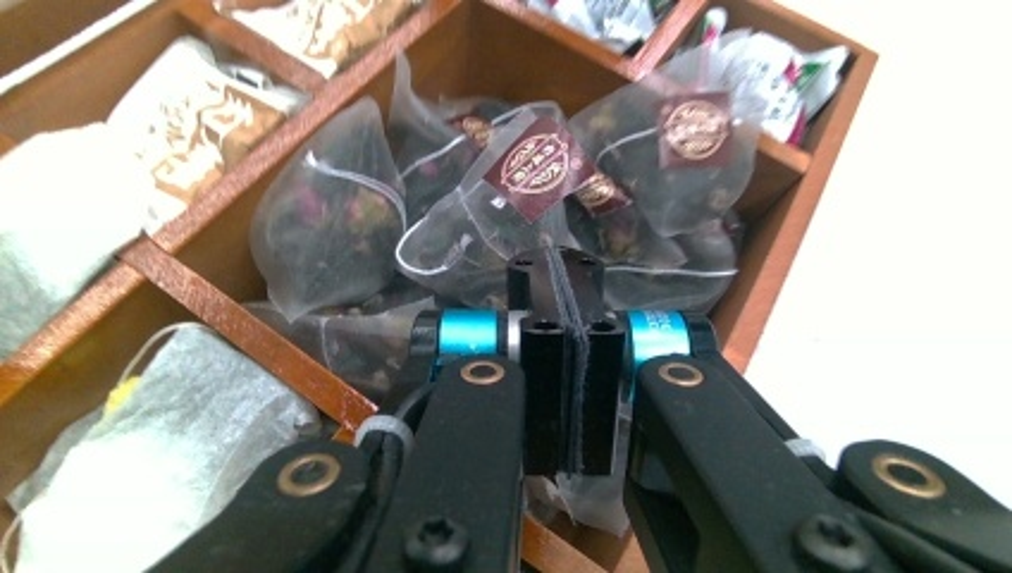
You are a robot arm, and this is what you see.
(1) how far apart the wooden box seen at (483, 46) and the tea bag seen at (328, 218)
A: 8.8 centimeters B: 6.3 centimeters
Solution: A
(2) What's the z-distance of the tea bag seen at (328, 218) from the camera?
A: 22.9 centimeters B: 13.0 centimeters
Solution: B
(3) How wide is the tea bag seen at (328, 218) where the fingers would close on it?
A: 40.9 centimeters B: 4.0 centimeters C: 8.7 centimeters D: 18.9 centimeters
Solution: B
